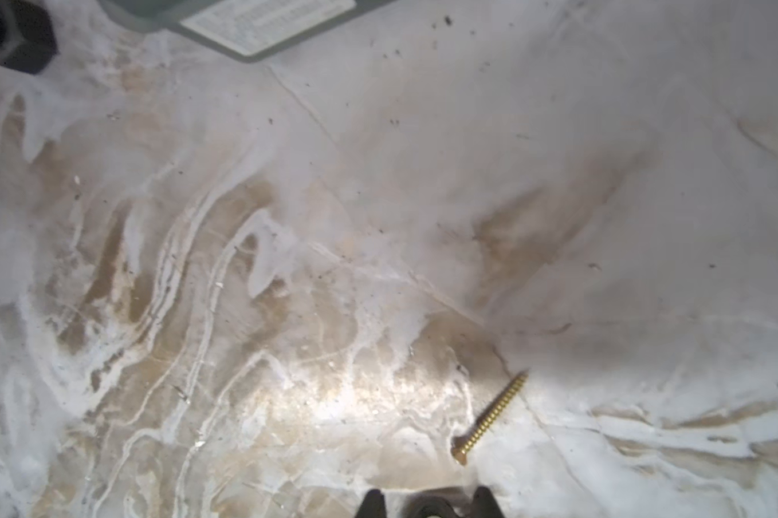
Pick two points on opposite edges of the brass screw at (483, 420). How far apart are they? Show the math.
Actual size ≈ 3.7 cm
Endpoints: (455, 459), (515, 376)
Apparent size = √((515 − 455)² + (459 − 376)²) = 102 px
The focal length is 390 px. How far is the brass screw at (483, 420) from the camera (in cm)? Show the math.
Depth = focal length × actual size / apparent size = 390 × 3.7 / 102 = 14.1 cm
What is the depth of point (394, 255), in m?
0.131
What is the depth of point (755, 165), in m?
0.111
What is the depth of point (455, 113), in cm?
11.9
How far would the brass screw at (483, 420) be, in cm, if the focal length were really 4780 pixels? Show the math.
Depth = focal length × actual size / apparent size = 4780 × 3.7 / 102 = 173.4 cm
